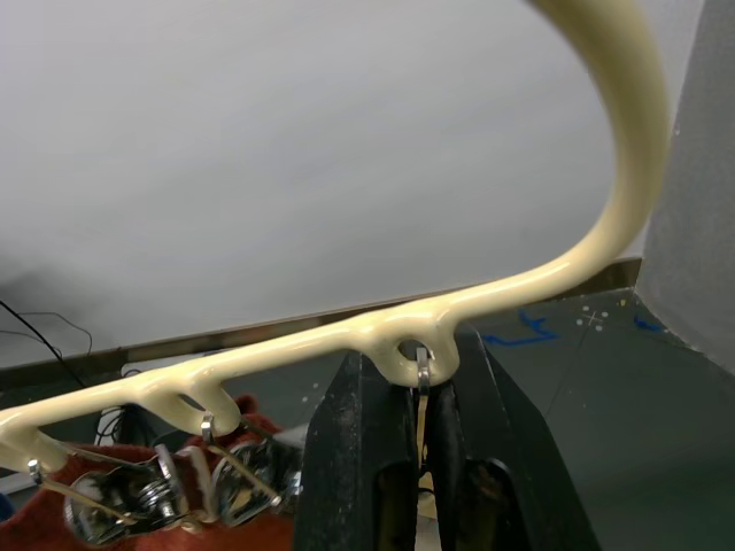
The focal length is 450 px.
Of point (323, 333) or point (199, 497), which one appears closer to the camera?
point (323, 333)

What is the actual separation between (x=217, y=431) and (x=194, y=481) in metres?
0.018

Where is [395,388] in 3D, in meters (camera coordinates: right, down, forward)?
(0.004, 0.019, 0.073)

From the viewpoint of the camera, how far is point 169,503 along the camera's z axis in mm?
88

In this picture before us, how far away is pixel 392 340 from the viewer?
0.233 feet

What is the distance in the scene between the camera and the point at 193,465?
93 mm

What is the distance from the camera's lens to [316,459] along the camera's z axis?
0.064 m

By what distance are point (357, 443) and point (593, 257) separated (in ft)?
0.146

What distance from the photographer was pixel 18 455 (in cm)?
8.6

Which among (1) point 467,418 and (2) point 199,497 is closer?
(1) point 467,418

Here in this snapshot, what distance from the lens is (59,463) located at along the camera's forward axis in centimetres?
8.9

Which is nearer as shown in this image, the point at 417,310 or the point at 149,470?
the point at 417,310

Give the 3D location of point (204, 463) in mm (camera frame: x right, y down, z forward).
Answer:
(-35, 41, 95)

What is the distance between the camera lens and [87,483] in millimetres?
88

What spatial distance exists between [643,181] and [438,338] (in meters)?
0.037

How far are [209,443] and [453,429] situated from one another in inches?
1.89

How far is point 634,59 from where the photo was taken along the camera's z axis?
0.174 ft

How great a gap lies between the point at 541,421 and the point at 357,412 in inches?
1.09

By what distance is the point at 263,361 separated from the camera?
0.077 m

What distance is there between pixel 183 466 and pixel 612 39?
0.342 feet

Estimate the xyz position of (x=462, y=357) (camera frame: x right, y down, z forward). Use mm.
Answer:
(16, 15, 78)
